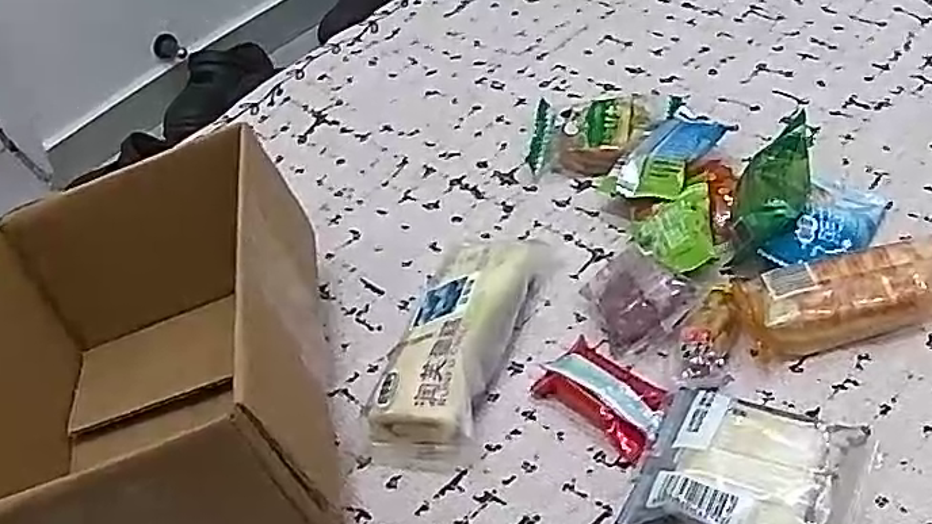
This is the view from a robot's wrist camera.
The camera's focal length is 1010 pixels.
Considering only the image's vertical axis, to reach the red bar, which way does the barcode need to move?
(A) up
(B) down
A

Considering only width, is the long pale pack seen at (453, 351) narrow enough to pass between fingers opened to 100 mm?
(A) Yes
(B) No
A

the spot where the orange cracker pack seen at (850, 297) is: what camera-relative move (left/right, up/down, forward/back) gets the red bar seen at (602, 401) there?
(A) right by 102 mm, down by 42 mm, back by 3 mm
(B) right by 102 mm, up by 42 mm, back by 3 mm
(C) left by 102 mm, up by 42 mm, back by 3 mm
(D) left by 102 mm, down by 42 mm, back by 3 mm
B

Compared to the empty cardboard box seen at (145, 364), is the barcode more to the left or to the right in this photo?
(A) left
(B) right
B

